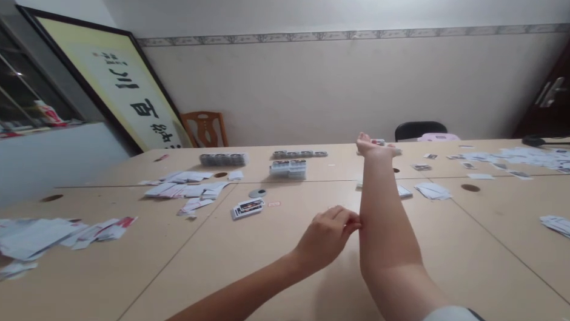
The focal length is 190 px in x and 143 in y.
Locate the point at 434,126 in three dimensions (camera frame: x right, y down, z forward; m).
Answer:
(1.282, -0.397, 1.453)

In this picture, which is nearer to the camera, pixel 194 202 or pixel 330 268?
pixel 330 268

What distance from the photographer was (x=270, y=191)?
69.3 cm

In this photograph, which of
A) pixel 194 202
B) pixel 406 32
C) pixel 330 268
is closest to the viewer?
pixel 330 268

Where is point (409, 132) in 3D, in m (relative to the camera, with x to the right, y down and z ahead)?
(1.050, -0.317, 1.459)

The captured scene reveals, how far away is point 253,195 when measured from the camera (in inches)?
26.79

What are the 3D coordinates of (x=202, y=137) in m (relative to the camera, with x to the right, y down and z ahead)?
(-0.952, -0.350, 2.591)

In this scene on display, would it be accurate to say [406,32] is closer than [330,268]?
No

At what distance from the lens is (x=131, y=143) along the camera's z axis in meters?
1.96

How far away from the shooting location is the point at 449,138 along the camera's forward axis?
52.86 inches

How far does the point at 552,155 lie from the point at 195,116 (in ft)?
9.41

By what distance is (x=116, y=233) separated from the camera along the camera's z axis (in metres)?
0.60

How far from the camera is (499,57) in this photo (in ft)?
4.45

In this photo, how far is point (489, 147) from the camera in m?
0.83

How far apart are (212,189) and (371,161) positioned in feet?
1.96

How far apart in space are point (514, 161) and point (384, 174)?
2.957ft

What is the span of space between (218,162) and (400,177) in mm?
818

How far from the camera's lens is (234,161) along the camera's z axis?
3.162 feet

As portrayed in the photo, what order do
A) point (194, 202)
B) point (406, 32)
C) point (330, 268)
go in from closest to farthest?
point (330, 268) < point (194, 202) < point (406, 32)

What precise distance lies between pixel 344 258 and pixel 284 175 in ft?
1.45

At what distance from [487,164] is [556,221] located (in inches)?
17.08

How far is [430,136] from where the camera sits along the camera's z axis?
1.44 meters
